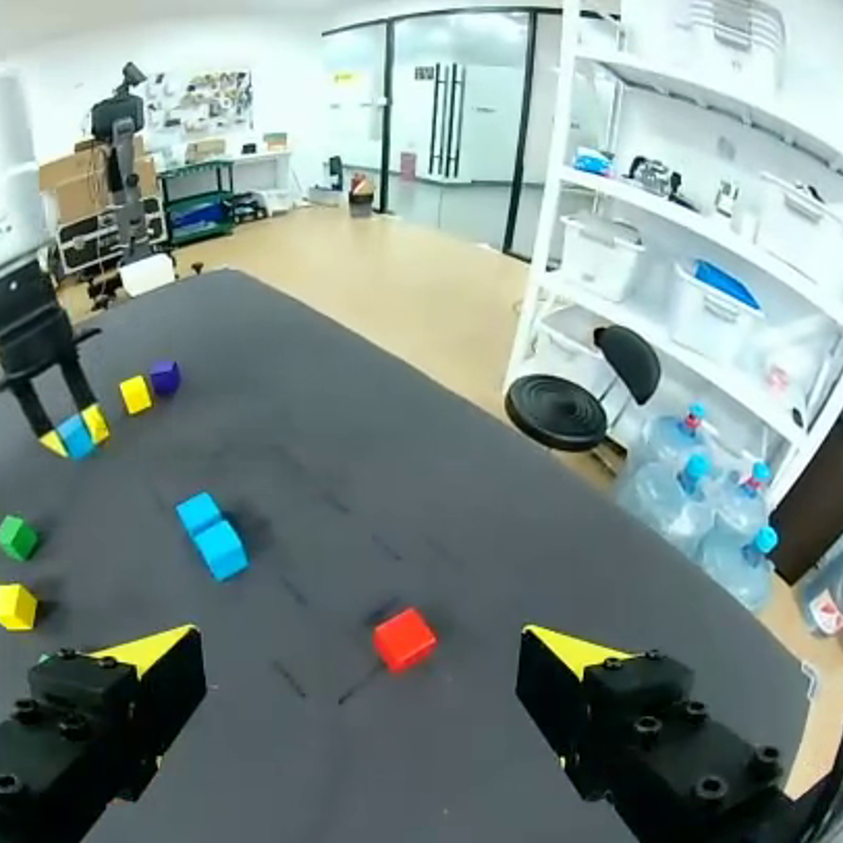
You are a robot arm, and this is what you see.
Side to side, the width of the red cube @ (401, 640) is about 4 cm.
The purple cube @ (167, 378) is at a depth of 49 cm.
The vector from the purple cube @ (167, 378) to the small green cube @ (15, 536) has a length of 27 cm.
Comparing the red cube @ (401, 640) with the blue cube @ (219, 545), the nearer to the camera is the red cube.
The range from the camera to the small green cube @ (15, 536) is 31 cm.
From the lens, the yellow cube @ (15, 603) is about 26 cm away.
